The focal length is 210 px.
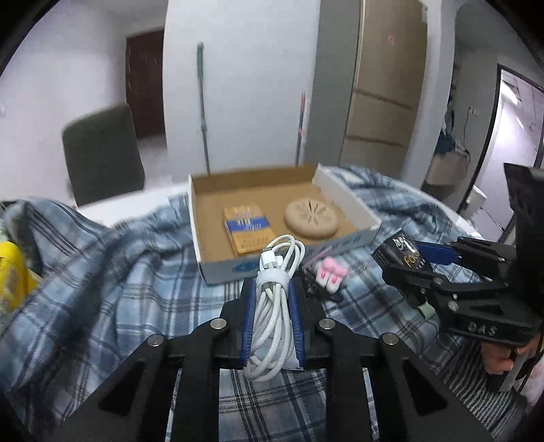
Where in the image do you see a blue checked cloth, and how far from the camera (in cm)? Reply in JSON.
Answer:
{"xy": [101, 265], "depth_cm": 16.3}

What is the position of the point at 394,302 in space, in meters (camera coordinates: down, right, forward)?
(0.088, 0.149, 0.210)

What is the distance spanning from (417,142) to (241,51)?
52.88 inches

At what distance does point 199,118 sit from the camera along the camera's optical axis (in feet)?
3.629

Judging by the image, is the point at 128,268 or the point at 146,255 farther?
the point at 146,255

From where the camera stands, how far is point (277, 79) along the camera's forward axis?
3.513 feet

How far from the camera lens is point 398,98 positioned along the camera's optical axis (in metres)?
0.817

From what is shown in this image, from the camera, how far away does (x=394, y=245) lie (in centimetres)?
15.1

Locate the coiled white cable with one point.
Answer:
[273,306]

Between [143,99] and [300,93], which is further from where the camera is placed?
[143,99]

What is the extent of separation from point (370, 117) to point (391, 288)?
3.246 ft

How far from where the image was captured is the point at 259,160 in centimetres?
141.6

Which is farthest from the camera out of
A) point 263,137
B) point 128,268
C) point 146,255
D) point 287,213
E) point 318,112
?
point 263,137

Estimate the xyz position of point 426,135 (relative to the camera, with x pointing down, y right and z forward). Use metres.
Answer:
(-0.699, 1.149, 1.118)

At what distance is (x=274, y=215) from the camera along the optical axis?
31.7 cm

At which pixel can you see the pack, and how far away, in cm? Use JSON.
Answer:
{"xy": [404, 255], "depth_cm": 14.7}

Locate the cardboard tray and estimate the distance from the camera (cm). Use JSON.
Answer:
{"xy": [217, 272], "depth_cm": 20.3}

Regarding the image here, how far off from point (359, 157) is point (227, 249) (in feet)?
3.385

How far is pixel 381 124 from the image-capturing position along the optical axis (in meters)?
0.914

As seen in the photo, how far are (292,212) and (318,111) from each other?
1.149 m

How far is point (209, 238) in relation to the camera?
0.267m
